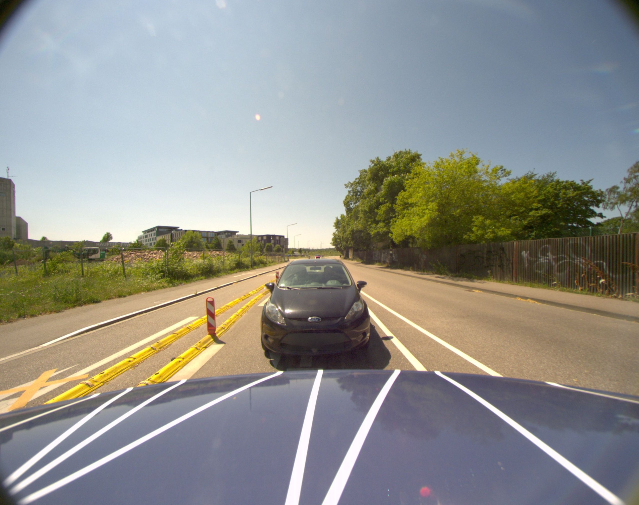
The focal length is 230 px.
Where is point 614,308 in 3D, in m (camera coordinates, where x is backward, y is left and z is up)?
(-6.49, -8.52, -1.60)

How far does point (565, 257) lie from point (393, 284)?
687 cm

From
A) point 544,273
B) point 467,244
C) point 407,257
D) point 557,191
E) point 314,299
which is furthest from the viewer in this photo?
point 557,191

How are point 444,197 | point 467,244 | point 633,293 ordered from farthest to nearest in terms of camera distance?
1. point 444,197
2. point 467,244
3. point 633,293

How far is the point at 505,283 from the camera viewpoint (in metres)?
11.3

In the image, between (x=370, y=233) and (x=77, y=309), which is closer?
(x=77, y=309)

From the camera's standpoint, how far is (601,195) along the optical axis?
50.8m

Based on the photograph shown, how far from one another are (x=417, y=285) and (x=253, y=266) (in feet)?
57.1

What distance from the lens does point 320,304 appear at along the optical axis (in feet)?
11.6

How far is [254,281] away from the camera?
594 inches

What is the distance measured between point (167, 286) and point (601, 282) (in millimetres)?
17114

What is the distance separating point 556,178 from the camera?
48809 millimetres

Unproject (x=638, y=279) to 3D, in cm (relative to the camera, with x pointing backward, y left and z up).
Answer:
(-664, -941, -79)

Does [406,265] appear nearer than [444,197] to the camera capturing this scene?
No

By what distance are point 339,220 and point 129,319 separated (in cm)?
6005

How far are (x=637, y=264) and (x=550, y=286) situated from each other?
8.39 feet

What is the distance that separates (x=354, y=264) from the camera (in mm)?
34261

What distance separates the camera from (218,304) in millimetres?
7968

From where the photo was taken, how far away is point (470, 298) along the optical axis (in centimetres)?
884

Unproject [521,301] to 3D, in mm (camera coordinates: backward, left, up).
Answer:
(-7883, -7058, -1705)

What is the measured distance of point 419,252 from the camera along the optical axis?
19.8 m

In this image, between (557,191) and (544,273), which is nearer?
(544,273)

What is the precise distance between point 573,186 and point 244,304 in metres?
63.5
